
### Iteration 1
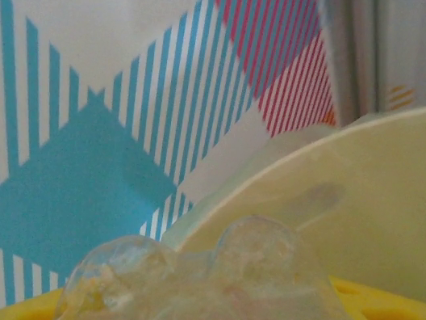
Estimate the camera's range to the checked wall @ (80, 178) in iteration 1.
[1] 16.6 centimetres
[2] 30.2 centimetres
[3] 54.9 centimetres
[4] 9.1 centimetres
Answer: 1

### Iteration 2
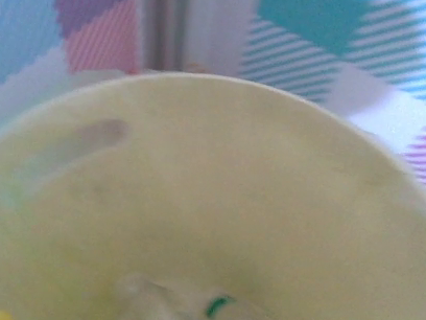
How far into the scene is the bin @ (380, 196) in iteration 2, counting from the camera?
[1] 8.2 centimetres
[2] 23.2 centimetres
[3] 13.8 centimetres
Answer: 2
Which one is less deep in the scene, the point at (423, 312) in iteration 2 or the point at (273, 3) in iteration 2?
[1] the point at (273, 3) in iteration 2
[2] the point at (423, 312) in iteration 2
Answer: 2

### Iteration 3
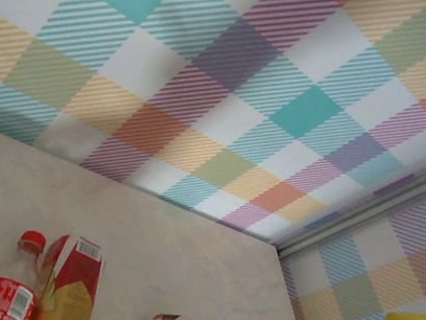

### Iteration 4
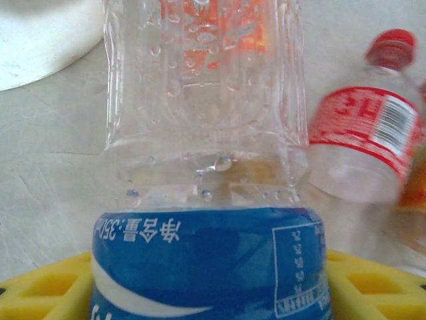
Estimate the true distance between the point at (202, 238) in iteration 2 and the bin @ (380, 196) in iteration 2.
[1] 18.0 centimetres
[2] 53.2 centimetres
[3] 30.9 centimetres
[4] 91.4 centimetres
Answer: 1

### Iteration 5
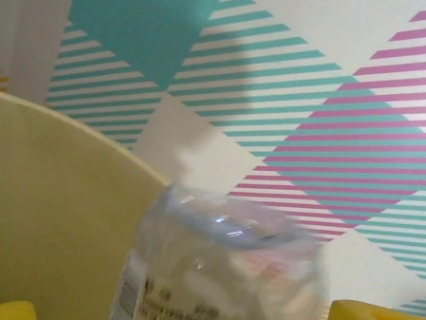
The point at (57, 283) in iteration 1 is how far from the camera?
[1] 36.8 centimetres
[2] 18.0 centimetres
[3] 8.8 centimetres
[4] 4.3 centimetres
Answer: 2
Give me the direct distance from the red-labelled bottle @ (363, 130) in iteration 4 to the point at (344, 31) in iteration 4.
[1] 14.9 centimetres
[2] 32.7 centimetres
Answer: 1
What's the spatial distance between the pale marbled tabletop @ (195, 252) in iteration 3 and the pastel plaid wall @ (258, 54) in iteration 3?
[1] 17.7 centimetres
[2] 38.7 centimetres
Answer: 2
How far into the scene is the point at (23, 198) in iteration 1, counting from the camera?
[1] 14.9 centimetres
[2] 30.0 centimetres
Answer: 1
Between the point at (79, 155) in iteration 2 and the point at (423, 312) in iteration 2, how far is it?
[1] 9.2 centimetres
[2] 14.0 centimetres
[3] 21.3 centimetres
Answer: 3
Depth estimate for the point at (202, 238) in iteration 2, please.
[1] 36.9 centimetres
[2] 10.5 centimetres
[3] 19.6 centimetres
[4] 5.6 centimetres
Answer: 1
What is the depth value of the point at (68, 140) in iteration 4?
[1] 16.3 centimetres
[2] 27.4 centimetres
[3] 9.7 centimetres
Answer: 1
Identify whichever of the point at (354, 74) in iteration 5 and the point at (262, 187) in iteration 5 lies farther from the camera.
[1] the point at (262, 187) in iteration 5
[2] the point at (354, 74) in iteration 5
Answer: 1
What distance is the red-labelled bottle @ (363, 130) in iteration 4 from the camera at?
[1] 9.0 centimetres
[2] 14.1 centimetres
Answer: 2
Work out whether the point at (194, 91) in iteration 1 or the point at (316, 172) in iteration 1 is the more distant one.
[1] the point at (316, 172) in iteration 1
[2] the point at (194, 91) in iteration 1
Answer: 2
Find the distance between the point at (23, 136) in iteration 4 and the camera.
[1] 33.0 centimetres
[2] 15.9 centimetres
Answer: 2
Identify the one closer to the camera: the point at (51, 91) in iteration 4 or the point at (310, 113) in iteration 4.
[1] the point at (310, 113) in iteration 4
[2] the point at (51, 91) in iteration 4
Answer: 2
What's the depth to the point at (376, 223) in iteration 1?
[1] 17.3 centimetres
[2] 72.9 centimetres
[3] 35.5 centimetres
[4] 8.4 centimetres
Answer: 1
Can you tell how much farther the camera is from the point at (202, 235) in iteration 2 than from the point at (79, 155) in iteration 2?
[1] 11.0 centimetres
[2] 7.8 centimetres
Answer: 1
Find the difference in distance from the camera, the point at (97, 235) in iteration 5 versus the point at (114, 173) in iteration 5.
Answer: 2.5 centimetres.
